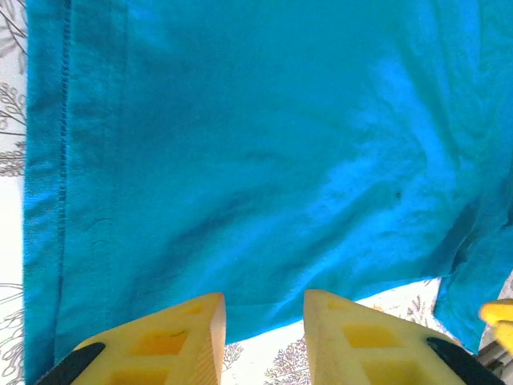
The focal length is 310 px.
Question: Which way should you move, and how far in each direction, so you point directly at the blue cloth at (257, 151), in millimeters?
Answer: 3 millimetres to the left and 14 millimetres up.

Question: How far past the fingertips, in the pointing direction, is the blue cloth, in millimeters?
Answer: 103 millimetres.

